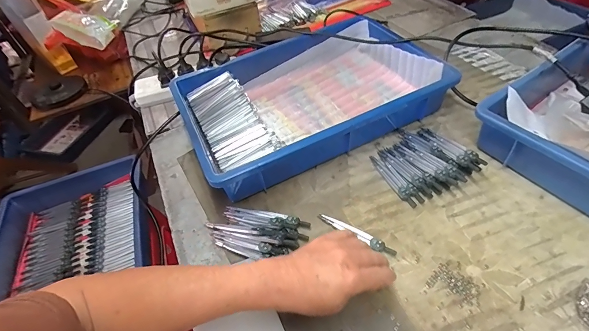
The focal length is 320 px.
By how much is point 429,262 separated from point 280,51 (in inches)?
18.49

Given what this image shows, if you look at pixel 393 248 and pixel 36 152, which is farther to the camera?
pixel 36 152

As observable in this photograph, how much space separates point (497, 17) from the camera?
1.025m

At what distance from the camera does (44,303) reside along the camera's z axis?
0.855ft

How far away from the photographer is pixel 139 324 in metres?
0.295

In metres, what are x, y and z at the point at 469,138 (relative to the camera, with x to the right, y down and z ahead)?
(0.285, -0.045, 0.525)

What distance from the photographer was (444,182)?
449 millimetres

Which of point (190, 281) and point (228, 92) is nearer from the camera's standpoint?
point (190, 281)

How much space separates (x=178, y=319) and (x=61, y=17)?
2.924ft

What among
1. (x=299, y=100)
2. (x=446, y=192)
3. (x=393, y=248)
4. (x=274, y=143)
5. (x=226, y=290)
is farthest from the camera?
(x=299, y=100)

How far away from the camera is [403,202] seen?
459mm

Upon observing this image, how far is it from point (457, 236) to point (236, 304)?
290mm

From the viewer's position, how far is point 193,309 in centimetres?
29.9

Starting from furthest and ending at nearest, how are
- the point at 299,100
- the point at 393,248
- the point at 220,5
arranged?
the point at 220,5 > the point at 299,100 > the point at 393,248

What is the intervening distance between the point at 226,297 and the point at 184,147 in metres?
0.344

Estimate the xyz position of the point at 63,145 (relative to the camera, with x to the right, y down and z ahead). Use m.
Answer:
(-1.107, -0.098, 1.547)

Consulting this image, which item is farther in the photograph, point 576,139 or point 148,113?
point 148,113

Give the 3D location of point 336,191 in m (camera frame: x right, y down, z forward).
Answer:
(0.063, 0.039, 0.484)

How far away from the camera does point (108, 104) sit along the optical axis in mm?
1504

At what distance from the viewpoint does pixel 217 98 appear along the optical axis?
545 mm

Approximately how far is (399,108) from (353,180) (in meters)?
0.130

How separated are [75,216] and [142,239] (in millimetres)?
176

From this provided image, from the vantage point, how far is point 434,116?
0.565 m
